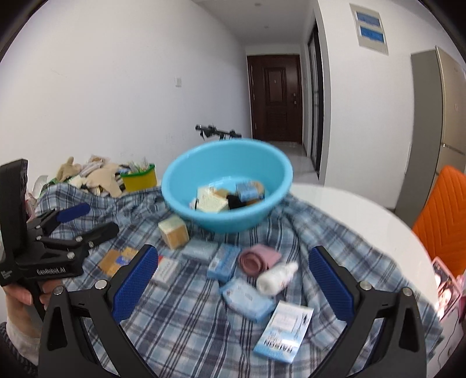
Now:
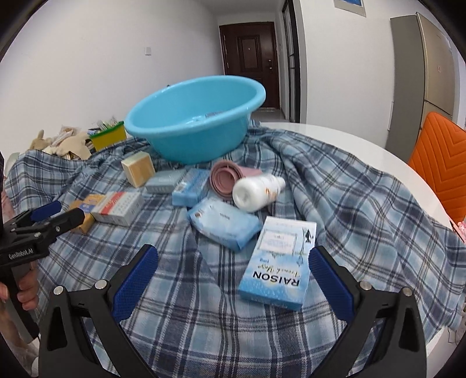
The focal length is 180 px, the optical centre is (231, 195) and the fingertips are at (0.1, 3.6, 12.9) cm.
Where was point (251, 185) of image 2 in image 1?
[271, 280]
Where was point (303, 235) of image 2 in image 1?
[302, 317]
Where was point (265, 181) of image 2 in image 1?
[282, 276]
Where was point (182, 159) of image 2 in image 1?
[213, 228]
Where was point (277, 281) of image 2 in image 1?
[278, 348]
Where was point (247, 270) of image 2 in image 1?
[261, 339]
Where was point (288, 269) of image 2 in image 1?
[286, 341]
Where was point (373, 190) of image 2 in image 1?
[369, 273]
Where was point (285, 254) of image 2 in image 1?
[287, 331]
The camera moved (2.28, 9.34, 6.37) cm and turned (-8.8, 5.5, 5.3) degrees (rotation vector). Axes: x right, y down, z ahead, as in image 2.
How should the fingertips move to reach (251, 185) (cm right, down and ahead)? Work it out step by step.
Match in image 1: (271, 280)
Lens distortion: too large to triangulate
Depth by eye ≈ 19.0 cm
Right of the camera = (x − centre x) × depth ÷ focal length = (251 − 231) × 19.0 ÷ 180 = 2.1 cm
Down from the camera = (y − centre y) × depth ÷ focal length = (185 − 195) × 19.0 ÷ 180 = -1.1 cm
From the fingertips = (right, down, depth) − fingertips = (2.1, -1.1, 19.0) − (0.1, 3.6, 12.9) = (2.0, -4.7, 6.1) cm
Between the fingers? no
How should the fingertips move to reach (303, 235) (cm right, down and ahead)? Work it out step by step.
Match in image 1: (302, 317)
Lens distortion: too large to triangulate
Depth by eye ≈ 16.3 cm
Right of the camera ≈ 7.0 cm
Down from the camera ≈ 3.9 cm
From the fingertips = (right, down, depth) − fingertips = (7.0, 3.9, 16.3) − (0.1, 3.6, 12.9) = (6.9, 0.3, 3.4) cm
Between the fingers? no
